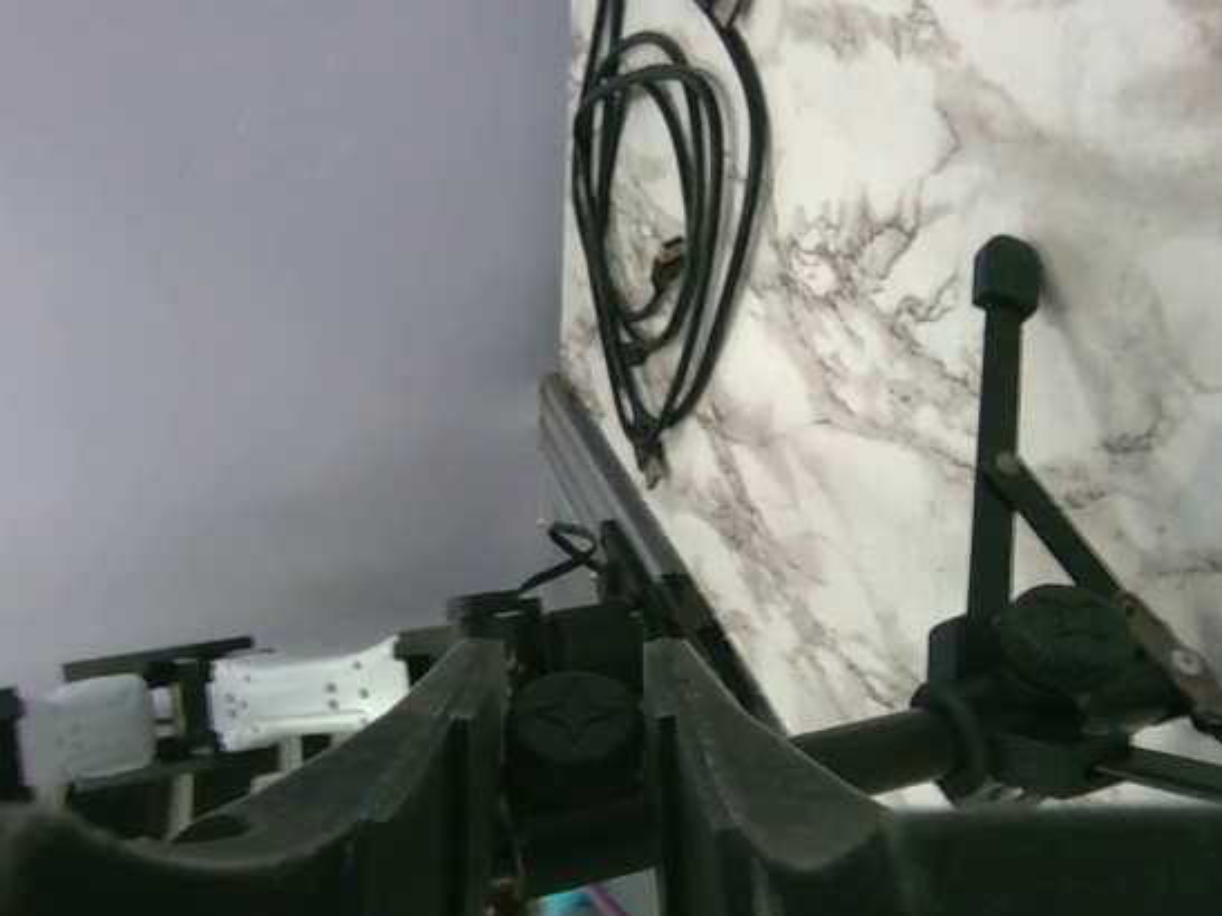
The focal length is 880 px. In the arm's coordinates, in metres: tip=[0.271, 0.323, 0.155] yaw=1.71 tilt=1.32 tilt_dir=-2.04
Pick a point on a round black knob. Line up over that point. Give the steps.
Round black knob: at (1066, 637)
Spot straight below the gripper: (1106, 582)
Gap right in the picture ≈ 0.019 m, after correcting for the viewing angle (in raw pixels, the point is left of the landing spot)
Gap up in the picture ≈ -0.002 m
Picture right, in the arm's axes = (cos(yaw), sin(yaw)) = (cos(1.71), sin(1.71)) = (-0.139, 0.990)
Picture up, in the arm's axes = (-sin(yaw), cos(yaw)) = (-0.990, -0.139)
Move = gap right × picture right + gap up × picture up = 0.019 × (-0.139, 0.990) + (-0.002) × (-0.990, -0.139) = (-0.001, 0.019) m
New position = tip + move = (0.271, 0.323) + (-0.001, 0.019) = (0.270, 0.342) m
Distance to move = √((-0.001)² + 0.019²) = 0.019 m
Already lined up (within 0.02 m)? 0.019 < 0.02, so yes
